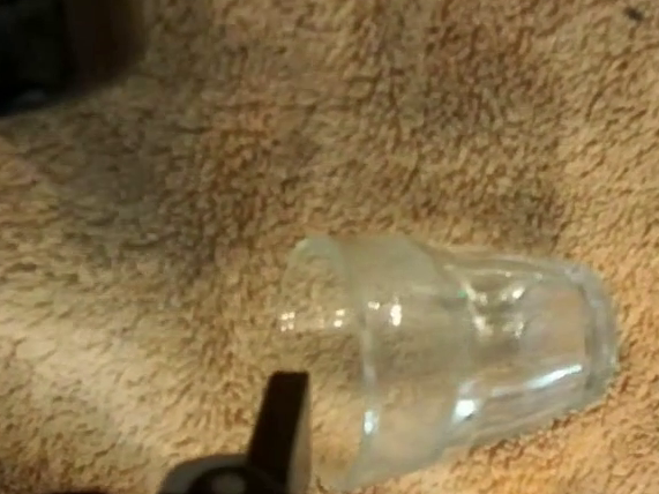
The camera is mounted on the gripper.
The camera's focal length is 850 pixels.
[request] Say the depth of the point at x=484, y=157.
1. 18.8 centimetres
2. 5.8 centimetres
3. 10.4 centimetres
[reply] 1
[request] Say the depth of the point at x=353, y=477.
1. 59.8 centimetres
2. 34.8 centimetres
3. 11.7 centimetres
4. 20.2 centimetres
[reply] 4
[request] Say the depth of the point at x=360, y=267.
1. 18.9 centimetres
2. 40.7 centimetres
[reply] 1
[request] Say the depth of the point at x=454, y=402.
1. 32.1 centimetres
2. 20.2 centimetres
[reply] 2
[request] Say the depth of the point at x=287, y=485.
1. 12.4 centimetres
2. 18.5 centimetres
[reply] 1
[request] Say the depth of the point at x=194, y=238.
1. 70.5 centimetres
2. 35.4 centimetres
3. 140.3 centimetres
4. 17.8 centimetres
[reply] 4
